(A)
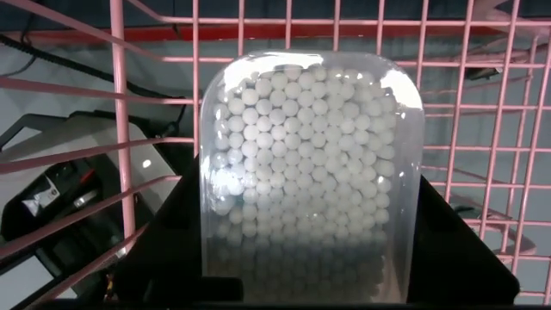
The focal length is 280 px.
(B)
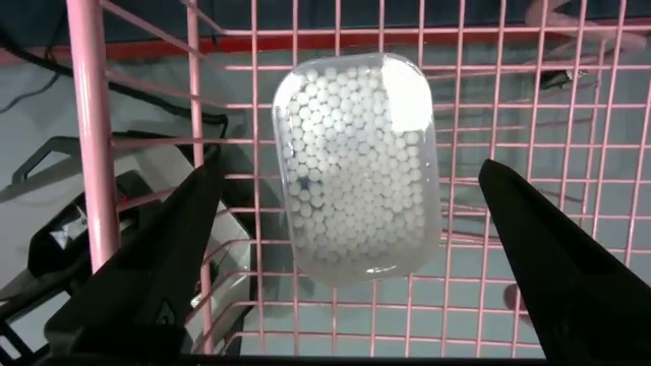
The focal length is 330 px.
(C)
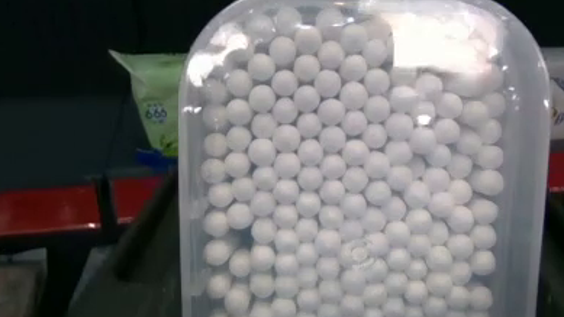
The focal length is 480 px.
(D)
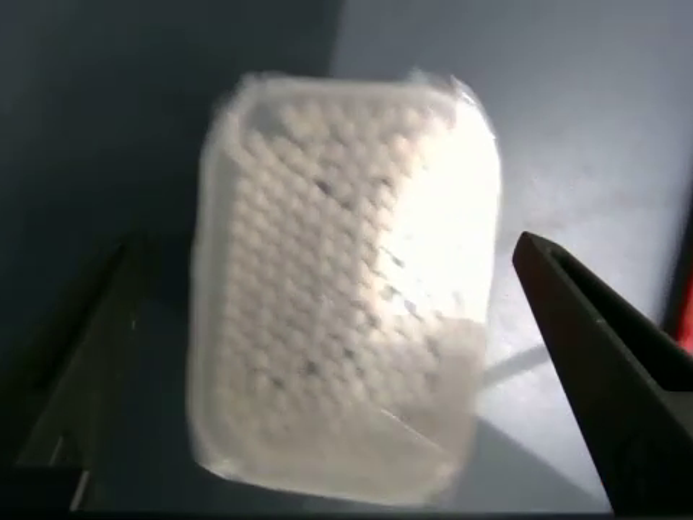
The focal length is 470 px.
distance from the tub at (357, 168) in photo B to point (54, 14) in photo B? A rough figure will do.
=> It comes to 91 cm.
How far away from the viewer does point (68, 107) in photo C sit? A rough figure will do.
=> I'd estimate 48 cm.
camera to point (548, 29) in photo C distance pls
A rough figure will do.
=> Depth: 67 cm.
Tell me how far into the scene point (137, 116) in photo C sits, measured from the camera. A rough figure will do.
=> Depth: 46 cm.
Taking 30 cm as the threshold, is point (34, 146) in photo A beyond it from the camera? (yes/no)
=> Yes.
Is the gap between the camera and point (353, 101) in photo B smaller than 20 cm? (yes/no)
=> Yes.
